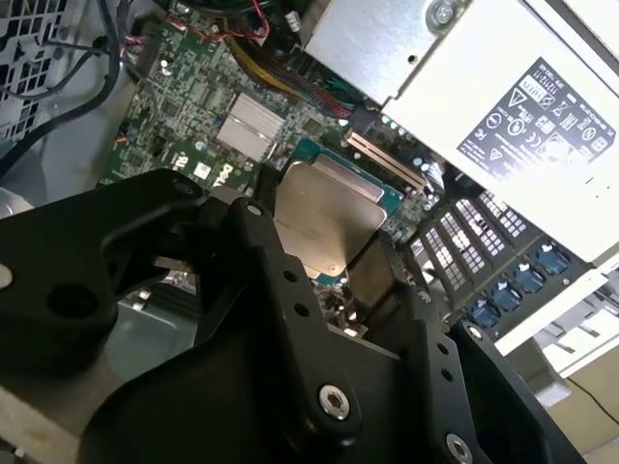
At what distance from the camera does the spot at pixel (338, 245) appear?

5.9 inches

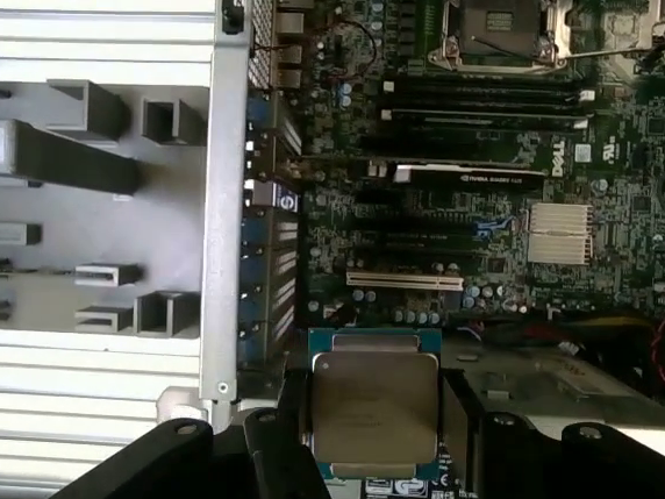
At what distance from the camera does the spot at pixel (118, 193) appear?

14.5 inches

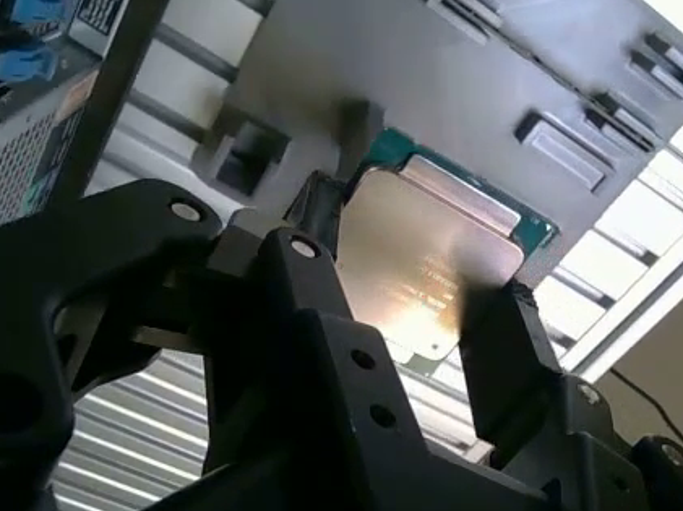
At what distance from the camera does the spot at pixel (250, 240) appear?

4.6 inches

